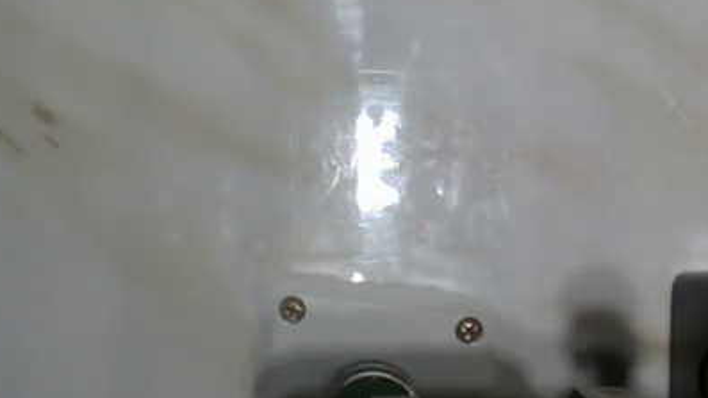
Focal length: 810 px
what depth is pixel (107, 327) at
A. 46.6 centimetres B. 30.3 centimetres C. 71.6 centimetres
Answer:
B. 30.3 centimetres
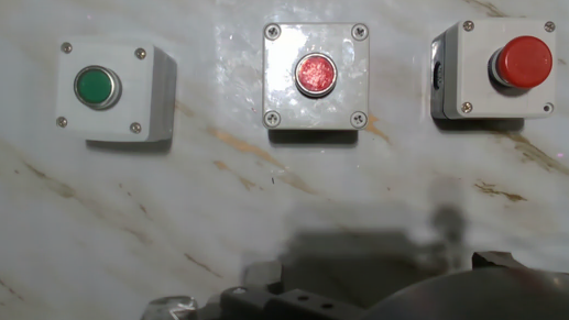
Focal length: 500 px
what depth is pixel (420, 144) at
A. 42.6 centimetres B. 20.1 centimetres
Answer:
A. 42.6 centimetres
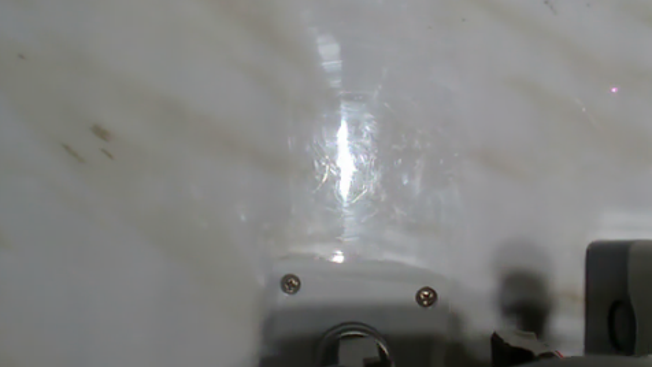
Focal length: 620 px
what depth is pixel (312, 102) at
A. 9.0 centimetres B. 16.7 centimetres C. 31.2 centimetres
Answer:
C. 31.2 centimetres
